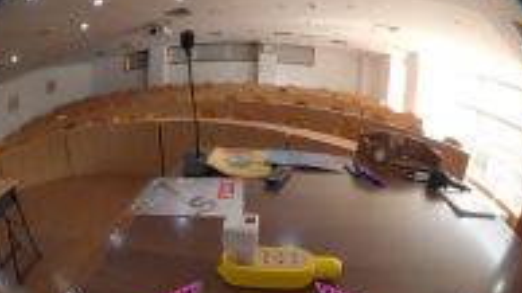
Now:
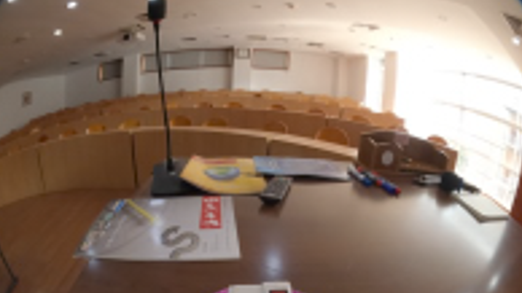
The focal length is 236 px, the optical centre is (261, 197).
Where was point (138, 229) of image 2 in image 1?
[173, 197]
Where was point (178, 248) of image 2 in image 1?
[201, 209]
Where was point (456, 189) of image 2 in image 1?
[442, 186]
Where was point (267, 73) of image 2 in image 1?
[292, 69]
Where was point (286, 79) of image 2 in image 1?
[311, 74]
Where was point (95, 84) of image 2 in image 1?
[122, 74]
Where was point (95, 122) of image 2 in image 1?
[123, 111]
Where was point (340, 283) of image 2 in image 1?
[307, 237]
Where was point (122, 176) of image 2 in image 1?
[149, 162]
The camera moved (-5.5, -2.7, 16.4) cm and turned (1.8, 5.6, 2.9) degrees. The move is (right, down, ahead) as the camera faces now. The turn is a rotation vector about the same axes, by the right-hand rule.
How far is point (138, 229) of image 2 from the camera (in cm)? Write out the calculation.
Same point in image 1: (173, 197)
Lens distortion: too large to triangulate
Depth ≈ 37.4 cm
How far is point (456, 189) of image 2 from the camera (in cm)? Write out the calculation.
Same point in image 1: (442, 186)
Lens distortion: too large to triangulate
Depth ≈ 62.2 cm
